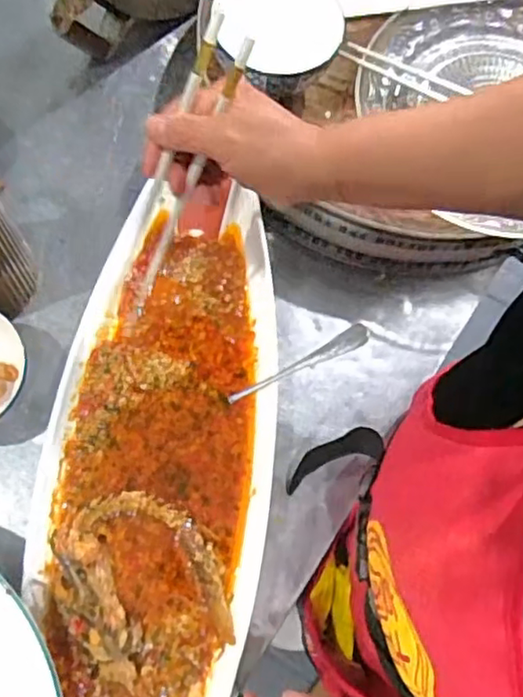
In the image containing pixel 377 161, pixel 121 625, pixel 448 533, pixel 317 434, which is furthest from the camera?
pixel 317 434

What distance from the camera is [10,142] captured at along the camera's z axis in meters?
0.678

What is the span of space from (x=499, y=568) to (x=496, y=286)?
48.5 centimetres

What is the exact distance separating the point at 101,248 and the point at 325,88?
0.276m

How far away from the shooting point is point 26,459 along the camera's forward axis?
56.9cm

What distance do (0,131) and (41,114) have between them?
0.049 meters

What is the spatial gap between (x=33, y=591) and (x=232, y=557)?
6.85 inches

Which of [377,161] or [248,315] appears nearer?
[377,161]

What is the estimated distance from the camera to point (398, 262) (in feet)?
2.167

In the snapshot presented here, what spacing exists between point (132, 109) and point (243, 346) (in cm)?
31.2

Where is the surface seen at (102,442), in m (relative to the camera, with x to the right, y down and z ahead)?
(-0.148, 0.088, 0.556)

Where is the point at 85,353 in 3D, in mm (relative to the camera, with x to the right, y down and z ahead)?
(-170, 6, 582)

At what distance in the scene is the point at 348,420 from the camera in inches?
24.80

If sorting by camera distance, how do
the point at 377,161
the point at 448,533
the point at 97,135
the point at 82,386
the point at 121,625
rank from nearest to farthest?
the point at 448,533
the point at 377,161
the point at 121,625
the point at 82,386
the point at 97,135

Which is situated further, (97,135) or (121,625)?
(97,135)

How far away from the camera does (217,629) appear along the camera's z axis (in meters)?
0.508

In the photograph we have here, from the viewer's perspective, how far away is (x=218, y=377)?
59.7cm

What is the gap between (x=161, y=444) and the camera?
56.7cm

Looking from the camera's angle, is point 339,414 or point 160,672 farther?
point 339,414

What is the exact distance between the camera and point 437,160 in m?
0.437

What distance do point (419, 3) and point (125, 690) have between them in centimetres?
73.9

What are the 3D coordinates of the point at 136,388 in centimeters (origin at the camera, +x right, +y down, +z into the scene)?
(-12.0, 3.9, 57.6)

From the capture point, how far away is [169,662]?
1.625ft
